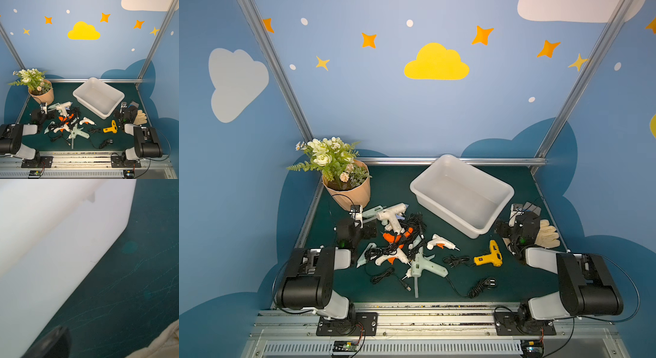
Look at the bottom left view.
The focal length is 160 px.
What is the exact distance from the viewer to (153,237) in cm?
18.3

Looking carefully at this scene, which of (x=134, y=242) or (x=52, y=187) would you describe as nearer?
(x=52, y=187)

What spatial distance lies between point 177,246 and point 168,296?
5.9 cm

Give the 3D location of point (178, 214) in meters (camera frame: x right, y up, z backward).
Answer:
(0.116, 0.066, -0.190)

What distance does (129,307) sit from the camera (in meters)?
0.160

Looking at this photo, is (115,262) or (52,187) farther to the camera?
(115,262)

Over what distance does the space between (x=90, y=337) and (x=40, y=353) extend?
7.0 centimetres

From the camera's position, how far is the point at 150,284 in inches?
6.44

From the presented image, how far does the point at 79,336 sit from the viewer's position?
0.529 ft

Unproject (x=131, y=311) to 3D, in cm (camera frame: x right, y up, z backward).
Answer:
(4.0, -3.8, -15.8)

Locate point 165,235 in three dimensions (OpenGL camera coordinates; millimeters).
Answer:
(90, 37, -181)

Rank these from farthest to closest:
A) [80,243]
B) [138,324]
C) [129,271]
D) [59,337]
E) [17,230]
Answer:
[129,271] → [138,324] → [80,243] → [59,337] → [17,230]

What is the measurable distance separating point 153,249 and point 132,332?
85 mm

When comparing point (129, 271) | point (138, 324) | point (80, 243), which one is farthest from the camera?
point (129, 271)

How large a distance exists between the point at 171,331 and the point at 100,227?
0.104 m

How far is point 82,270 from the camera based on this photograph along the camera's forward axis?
0.163 meters

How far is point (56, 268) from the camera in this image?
0.123 meters

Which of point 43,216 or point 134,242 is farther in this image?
point 134,242

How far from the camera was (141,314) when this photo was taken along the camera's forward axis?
0.508 feet

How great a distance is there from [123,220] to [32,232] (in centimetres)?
13.0

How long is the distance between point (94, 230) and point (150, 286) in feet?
0.256

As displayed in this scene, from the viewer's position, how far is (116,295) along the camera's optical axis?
167 millimetres

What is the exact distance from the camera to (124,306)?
6.37 inches
